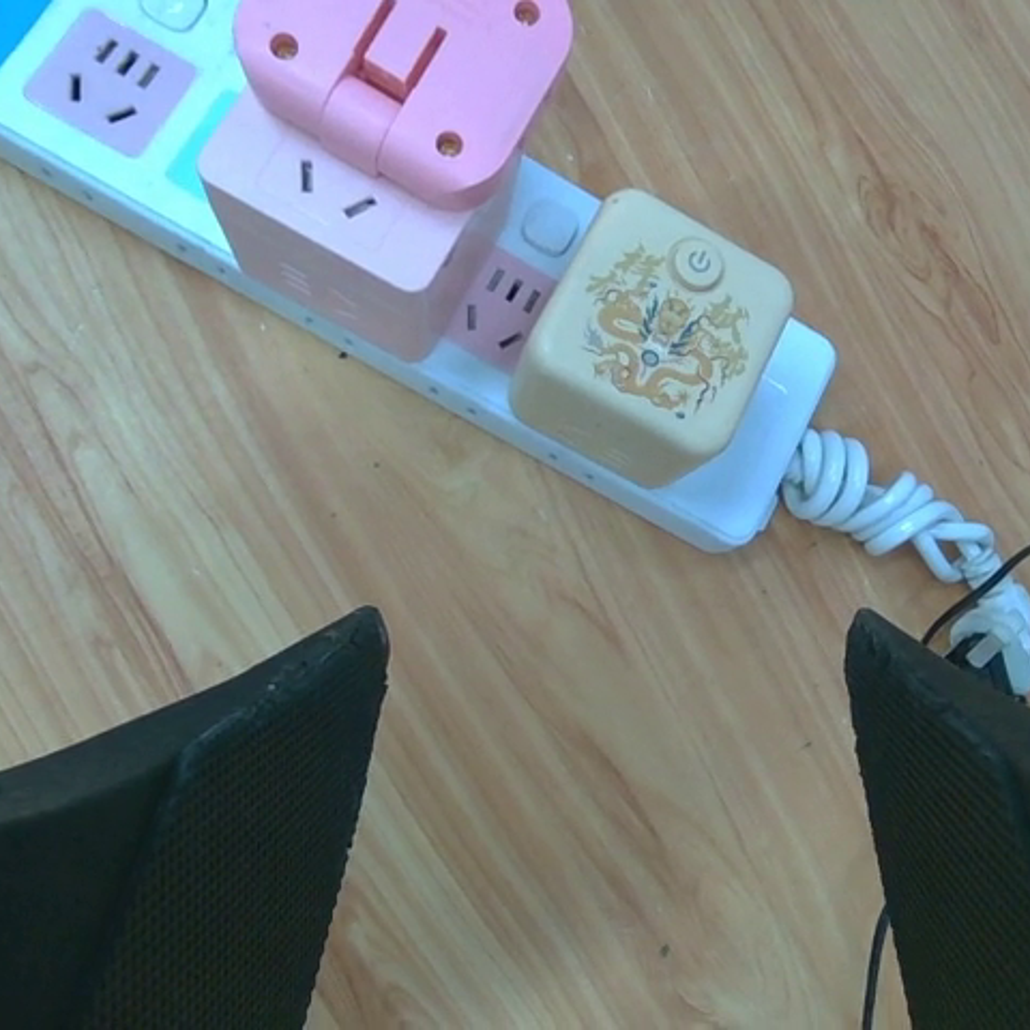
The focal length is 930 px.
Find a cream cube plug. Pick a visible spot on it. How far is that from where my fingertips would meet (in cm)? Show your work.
Where the fingertips would meet: at (613, 631), depth ≈ 14.9 cm
Cream cube plug: at (668, 310), depth ≈ 23.1 cm
Forward = object depth - fingertip depth = 23.1 - 14.9 = 8.2 cm
Right of the fingertips ≈ 1.0 cm
Down from the fingertips ≈ -6.9 cm
Distance = sqrt(forward^2 + right^2 + down^2) = sqrt(8.2^2 + 1.0^2 + (-6.9)^2) = 10.8 cm
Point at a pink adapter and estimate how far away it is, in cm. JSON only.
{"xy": [359, 162], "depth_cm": 20.9}
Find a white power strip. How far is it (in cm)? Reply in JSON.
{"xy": [144, 192], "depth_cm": 25.8}
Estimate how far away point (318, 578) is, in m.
0.286
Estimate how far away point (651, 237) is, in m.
0.232
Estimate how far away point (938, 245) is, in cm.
35.9
